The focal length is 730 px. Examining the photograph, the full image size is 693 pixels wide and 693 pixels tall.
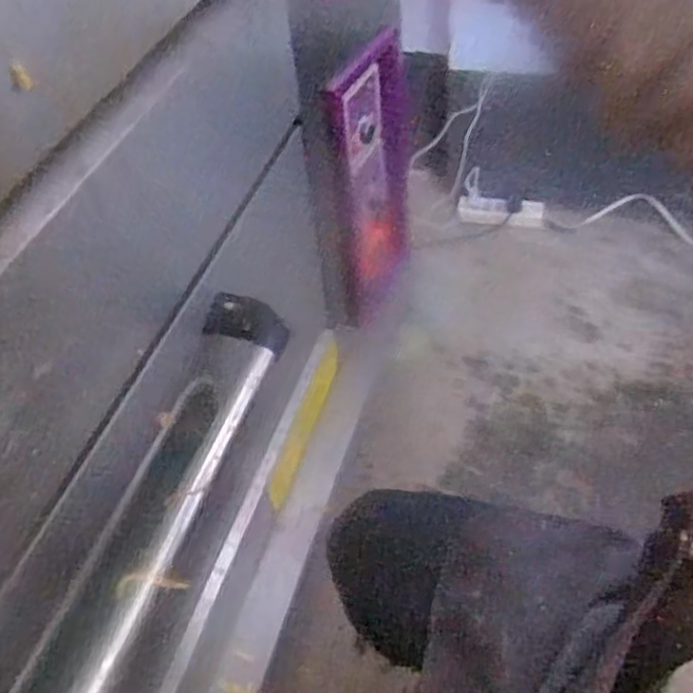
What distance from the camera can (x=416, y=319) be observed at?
1431 mm

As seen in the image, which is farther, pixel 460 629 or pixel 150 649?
pixel 150 649

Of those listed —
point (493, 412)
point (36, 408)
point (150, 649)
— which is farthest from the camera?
point (493, 412)

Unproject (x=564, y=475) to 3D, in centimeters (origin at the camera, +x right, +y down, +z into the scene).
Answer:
(35.1, 20.8, 117.1)

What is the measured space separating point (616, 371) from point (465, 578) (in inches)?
28.52

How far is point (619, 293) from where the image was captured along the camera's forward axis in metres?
1.44

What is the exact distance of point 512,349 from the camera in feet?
4.55

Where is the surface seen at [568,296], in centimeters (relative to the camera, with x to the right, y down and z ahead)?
(44.3, -10.0, 145.1)

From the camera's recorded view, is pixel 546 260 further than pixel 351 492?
Yes

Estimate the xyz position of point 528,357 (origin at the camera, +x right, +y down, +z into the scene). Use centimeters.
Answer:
(34.4, 2.1, 137.4)

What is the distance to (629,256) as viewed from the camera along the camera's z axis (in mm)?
1493

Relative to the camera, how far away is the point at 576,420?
1.25 meters

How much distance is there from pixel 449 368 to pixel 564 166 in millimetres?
512

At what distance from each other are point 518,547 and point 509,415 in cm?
55.9

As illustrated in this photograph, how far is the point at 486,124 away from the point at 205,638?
1105 mm

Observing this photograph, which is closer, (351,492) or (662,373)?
(351,492)

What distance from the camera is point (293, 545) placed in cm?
93.0

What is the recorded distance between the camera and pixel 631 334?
1375 mm

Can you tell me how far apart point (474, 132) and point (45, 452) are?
1223 mm

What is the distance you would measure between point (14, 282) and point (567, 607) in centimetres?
54.1

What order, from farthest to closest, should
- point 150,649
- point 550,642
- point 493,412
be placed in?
point 493,412 → point 150,649 → point 550,642

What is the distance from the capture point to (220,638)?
2.725ft

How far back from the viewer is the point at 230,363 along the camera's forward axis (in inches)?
26.12
